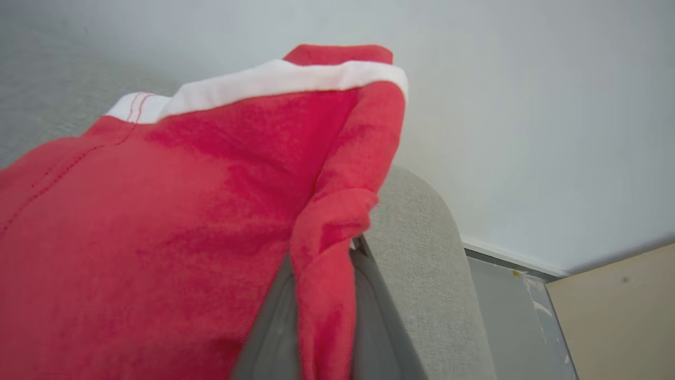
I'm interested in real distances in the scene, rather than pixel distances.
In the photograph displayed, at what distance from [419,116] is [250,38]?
0.246 m

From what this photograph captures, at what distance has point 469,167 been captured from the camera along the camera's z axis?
0.441m

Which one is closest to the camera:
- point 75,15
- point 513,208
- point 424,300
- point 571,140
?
point 424,300

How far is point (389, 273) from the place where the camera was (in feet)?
0.707

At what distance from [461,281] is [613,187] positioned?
429 mm

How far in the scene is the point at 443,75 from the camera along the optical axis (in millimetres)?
329

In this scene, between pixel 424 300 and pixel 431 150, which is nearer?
pixel 424 300

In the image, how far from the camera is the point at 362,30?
297 millimetres

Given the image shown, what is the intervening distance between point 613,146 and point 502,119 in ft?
0.637

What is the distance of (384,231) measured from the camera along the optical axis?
242mm

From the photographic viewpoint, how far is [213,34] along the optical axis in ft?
1.008

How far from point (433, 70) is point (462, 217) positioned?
0.328 metres

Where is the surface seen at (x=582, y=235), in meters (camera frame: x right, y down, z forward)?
(0.554, 0.056, 0.562)

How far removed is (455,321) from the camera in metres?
0.224

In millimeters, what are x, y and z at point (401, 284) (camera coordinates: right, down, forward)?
(53, 62, 215)

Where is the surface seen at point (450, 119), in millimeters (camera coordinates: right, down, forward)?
(165, -134, 376)

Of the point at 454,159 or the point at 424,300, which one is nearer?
the point at 424,300

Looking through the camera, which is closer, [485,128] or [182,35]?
[182,35]

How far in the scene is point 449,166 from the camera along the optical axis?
1.453ft

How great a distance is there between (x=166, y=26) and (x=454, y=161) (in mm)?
448

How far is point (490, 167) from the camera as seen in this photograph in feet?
1.434

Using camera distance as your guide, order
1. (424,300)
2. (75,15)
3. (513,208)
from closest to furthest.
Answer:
(424,300) < (75,15) < (513,208)

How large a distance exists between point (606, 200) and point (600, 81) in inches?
10.98
